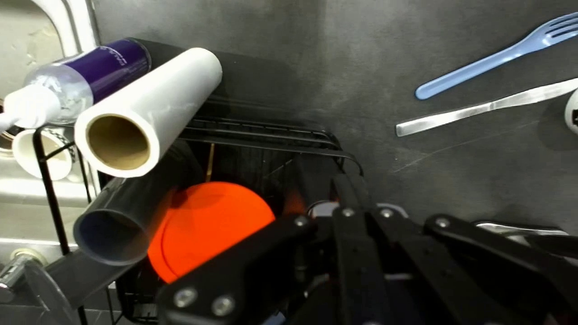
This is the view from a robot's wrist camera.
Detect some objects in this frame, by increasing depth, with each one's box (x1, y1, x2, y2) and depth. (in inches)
- white round object: [4, 84, 61, 129]; 9.0 in
- white paper roll: [75, 48, 222, 178]; 9.2 in
- clear purple bottle: [0, 39, 151, 131]; 9.8 in
- dark grey cylinder: [24, 250, 132, 325]; 12.8 in
- dark grey cylinder: [74, 142, 202, 266]; 12.9 in
- blue plastic fork: [415, 12, 578, 100]; 14.1 in
- silver butter knife: [396, 78, 578, 137]; 15.6 in
- orange plastic lid: [148, 182, 275, 283]; 15.8 in
- black dish rack: [33, 98, 364, 324]; 16.2 in
- metal sink: [0, 0, 99, 264]; 19.9 in
- white cup: [12, 128, 77, 181]; 20.2 in
- white round object: [10, 248, 48, 266]; 22.1 in

